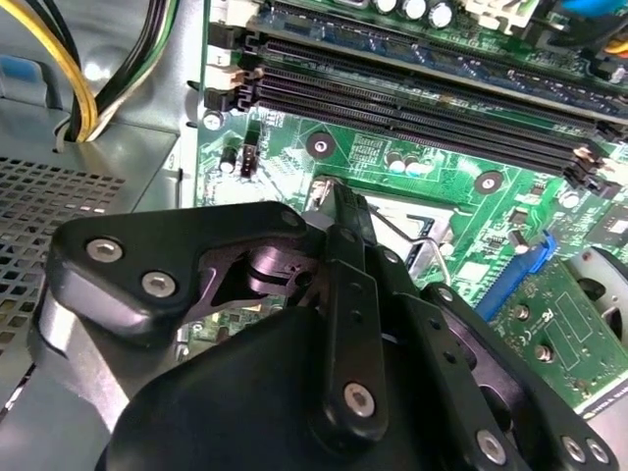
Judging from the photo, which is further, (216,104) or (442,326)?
(216,104)

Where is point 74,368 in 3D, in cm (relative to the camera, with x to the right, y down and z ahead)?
(-4.5, 2.5, 7.2)

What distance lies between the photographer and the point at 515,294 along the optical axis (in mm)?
194

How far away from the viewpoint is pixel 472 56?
0.131 metres

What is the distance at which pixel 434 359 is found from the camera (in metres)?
0.080

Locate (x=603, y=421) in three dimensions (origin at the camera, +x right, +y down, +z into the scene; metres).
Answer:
(0.204, 0.132, 0.269)

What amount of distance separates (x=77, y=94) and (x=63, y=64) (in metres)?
0.013

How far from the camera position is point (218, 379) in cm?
6.4

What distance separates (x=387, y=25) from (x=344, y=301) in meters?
0.100

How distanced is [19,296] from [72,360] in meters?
0.034

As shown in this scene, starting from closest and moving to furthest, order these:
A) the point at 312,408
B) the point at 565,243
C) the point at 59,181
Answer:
1. the point at 312,408
2. the point at 59,181
3. the point at 565,243

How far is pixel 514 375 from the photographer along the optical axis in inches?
3.79

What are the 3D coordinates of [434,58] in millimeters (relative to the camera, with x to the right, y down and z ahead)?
(37, -54, 118)

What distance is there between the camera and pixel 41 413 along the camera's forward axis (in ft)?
0.284

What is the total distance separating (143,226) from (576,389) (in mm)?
167

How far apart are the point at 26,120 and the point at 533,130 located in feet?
0.644

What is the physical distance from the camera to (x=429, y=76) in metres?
0.136

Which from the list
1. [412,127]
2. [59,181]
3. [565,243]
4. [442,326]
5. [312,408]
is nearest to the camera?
[312,408]

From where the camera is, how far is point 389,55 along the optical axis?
0.361 ft

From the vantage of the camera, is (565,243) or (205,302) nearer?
(205,302)

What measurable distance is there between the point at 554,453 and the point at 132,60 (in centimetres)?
15.8

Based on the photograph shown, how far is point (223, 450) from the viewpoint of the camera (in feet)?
0.177
